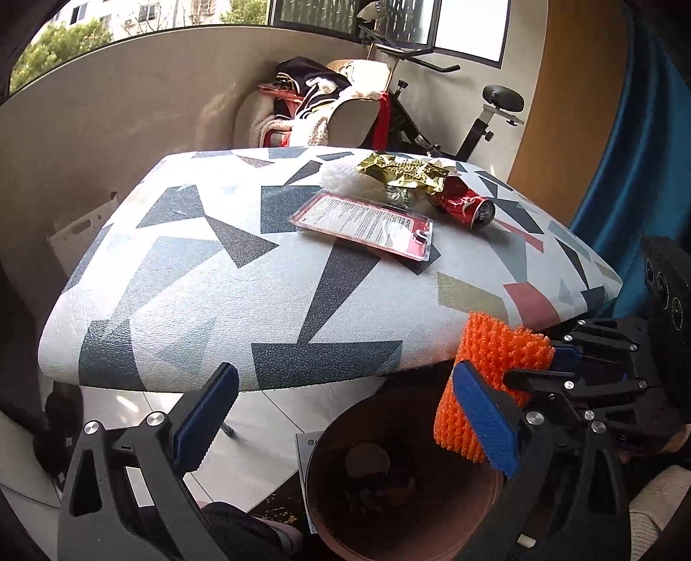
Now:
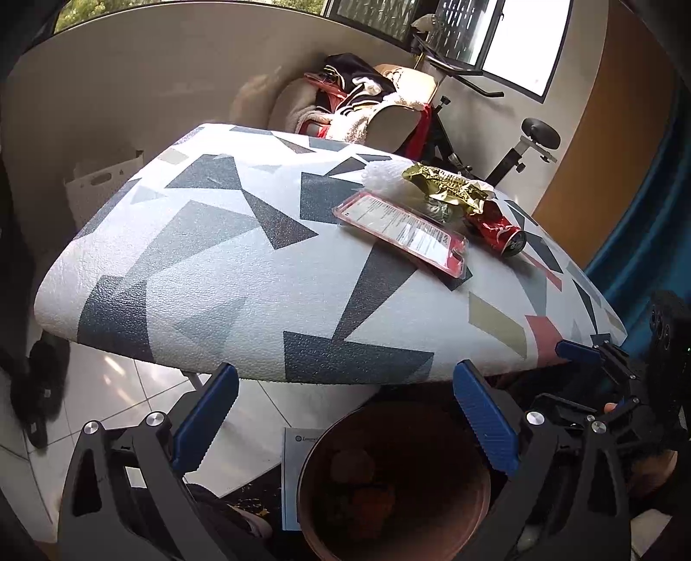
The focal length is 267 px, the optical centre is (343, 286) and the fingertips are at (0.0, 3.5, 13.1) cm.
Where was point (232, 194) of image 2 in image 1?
[196, 222]
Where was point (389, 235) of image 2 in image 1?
[347, 232]
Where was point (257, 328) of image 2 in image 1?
[228, 345]
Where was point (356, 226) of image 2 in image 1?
[313, 230]
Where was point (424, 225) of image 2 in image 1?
[384, 214]
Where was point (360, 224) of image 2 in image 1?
[317, 227]
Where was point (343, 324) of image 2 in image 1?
[307, 328]
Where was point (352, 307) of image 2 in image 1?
[314, 310]
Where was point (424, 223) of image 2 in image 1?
[384, 212]
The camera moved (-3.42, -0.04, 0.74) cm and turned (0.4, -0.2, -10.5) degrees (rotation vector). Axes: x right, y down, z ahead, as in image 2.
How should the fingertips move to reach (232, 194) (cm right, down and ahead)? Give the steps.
Match in image 1: (196, 222)
Lens distortion: too large to triangulate
Depth by eye: about 29.8 cm
Right of the camera: about -14.0 cm
Down from the camera: about -11.5 cm
From the fingertips = (right, down, depth) - fingertips = (-14.0, -11.5, 29.8) - (0.0, 3.5, 13.1) = (-14.0, -15.0, 16.7) cm
Between the fingers? no
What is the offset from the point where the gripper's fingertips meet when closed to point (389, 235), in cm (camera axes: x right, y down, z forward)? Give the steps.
Match in image 1: (347, 232)
Lens distortion: small
Without the rotation = (347, 232) rotated by (-0.4, 0.2, 10.5) degrees = (358, 236)
Parallax in x = 358 - 389 = -31 px
Pixels from centre = 358 - 343 = 15 px
Depth = (focal length * move right - pixels from centre * move ahead) / parallax = (267 * (-3.42) - 15 * 0.74) / (-31) = (-913.14 - 11.1) / (-31) = -924.24 / (-31) = 29.8 cm
Right of the camera: about 5.2 cm
Down from the camera: about -5.9 cm
From the fingertips = (right, down, depth) - fingertips = (5.2, -5.9, 29.8) - (0.0, 3.5, 13.1) = (5.2, -9.4, 16.7) cm
Between the fingers? no
